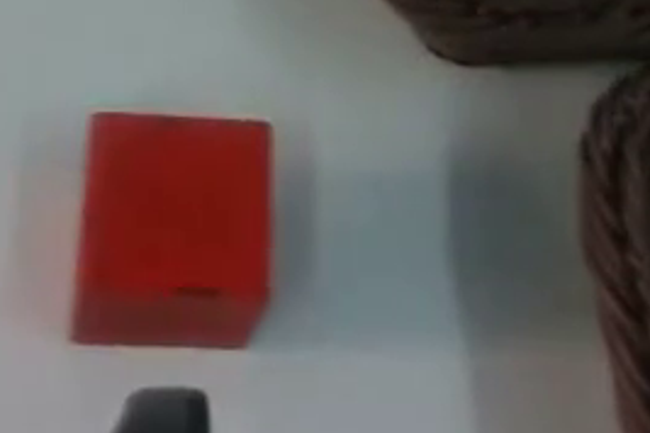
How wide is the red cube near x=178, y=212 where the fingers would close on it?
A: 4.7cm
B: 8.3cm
A
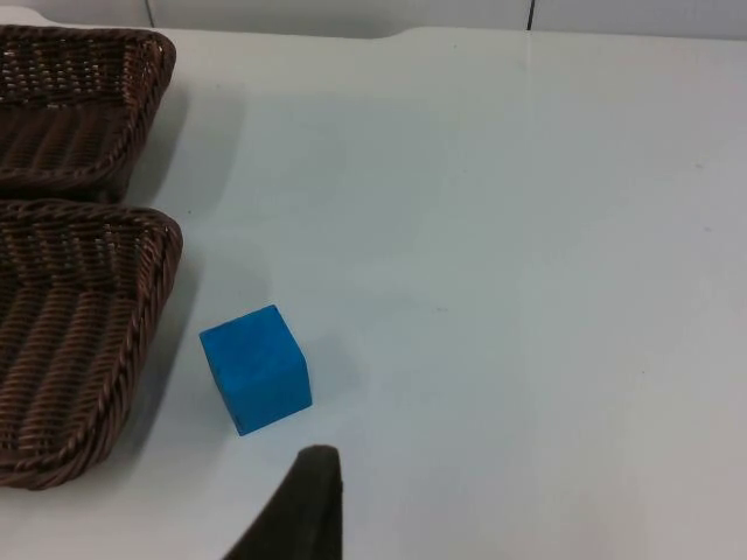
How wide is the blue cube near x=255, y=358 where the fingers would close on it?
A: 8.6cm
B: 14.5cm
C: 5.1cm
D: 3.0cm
C
